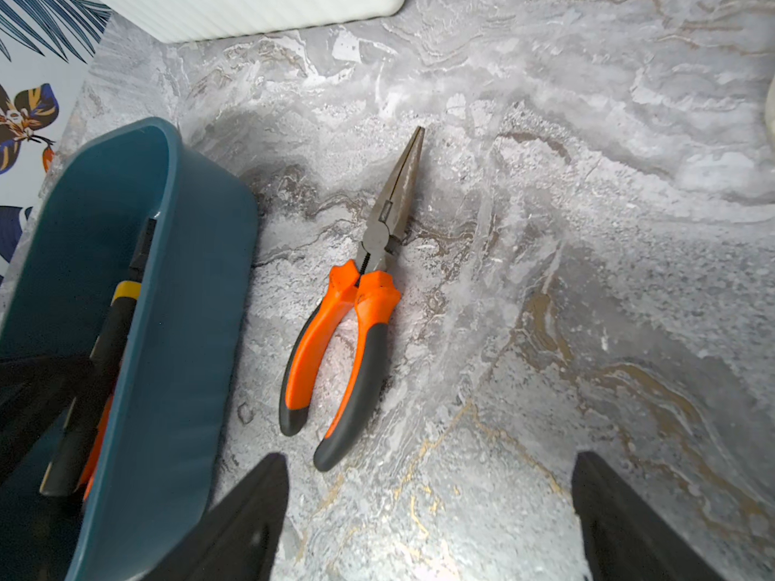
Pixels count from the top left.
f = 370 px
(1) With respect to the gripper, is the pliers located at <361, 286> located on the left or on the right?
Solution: left
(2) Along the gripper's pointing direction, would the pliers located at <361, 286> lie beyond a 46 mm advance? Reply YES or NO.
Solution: YES
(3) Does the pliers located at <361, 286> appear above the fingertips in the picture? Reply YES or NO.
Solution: YES
